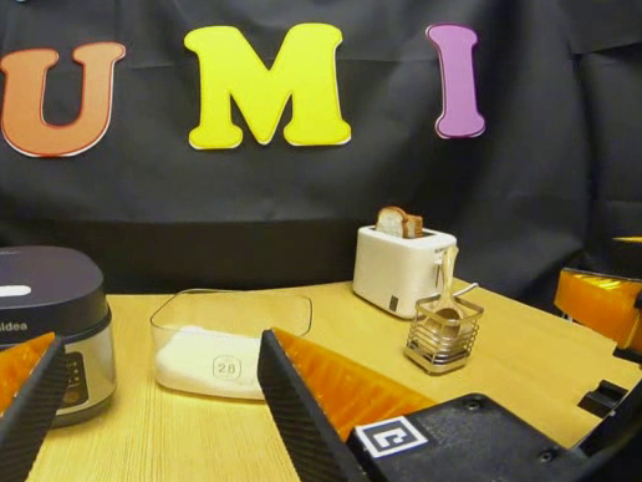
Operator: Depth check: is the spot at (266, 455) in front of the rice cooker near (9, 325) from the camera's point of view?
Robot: no
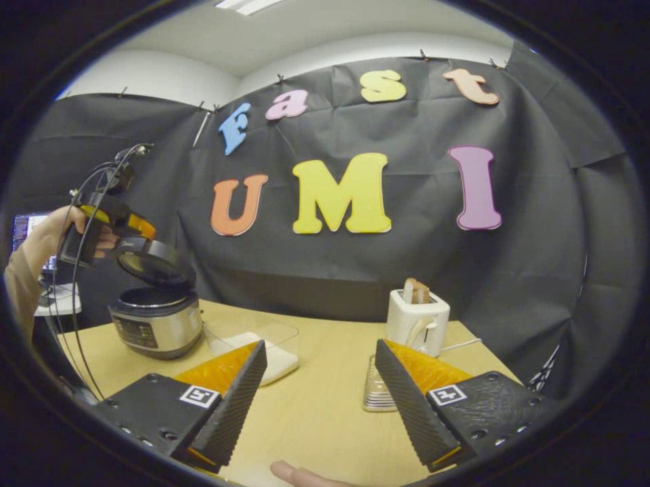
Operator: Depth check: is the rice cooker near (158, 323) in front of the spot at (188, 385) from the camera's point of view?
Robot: no
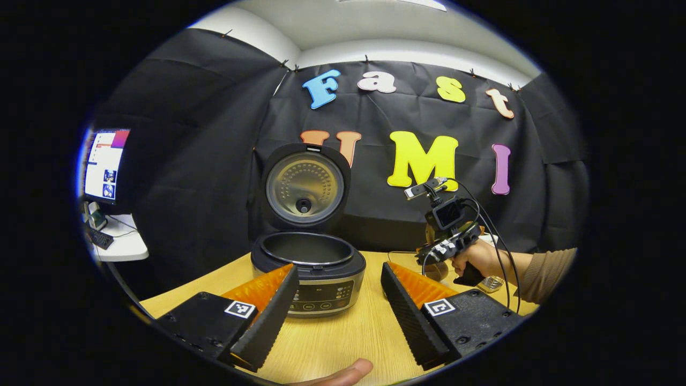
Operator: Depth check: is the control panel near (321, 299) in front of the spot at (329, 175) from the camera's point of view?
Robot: yes
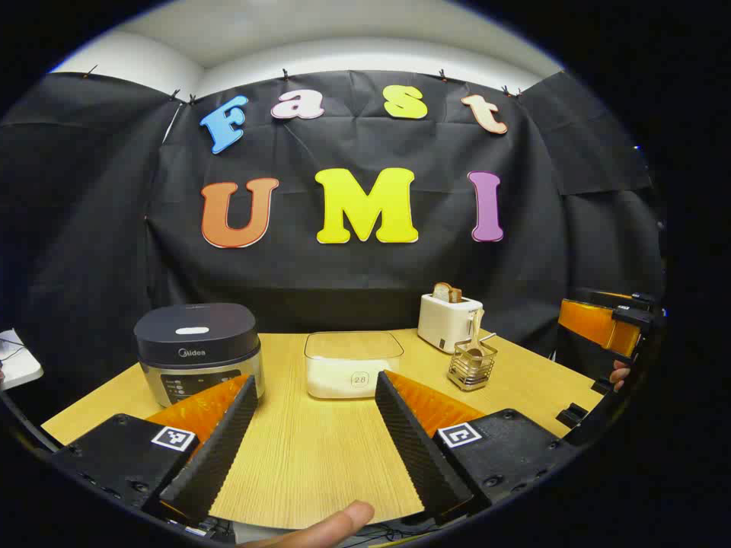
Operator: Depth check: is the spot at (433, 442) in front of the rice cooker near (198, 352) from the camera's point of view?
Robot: yes
